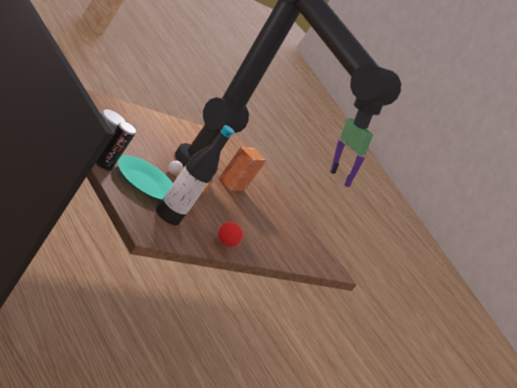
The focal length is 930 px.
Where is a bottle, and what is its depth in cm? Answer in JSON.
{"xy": [192, 180], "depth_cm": 242.6}
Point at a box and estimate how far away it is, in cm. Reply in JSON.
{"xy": [242, 169], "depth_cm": 287.8}
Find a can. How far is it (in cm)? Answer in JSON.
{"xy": [116, 146], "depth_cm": 246.6}
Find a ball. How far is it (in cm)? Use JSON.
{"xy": [175, 167], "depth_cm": 271.6}
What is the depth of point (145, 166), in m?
2.639
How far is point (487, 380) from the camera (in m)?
4.671
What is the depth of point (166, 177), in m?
2.647
